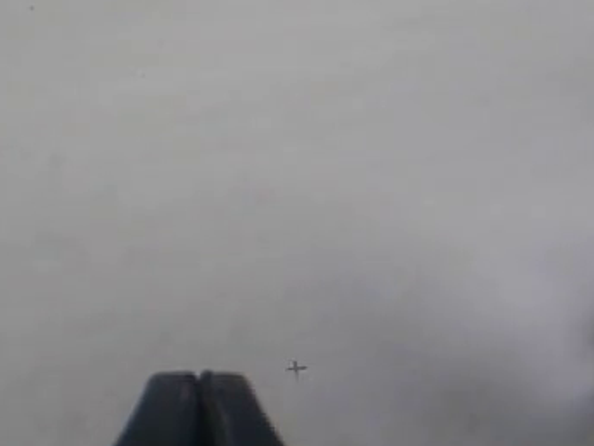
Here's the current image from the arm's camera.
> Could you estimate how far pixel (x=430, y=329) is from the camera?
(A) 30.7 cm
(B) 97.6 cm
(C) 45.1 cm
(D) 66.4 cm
C
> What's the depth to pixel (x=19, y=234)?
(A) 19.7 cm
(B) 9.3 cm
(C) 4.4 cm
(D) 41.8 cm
D
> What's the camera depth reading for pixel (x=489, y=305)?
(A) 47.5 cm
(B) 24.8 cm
A
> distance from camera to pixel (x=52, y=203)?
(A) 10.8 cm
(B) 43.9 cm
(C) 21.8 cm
B
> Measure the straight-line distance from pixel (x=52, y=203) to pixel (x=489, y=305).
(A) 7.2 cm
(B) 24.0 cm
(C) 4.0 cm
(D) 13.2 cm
B
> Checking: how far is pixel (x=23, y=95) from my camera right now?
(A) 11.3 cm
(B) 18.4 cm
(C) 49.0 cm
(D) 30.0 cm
C
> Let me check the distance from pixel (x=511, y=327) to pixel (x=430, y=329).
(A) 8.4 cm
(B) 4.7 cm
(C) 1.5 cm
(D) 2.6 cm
B
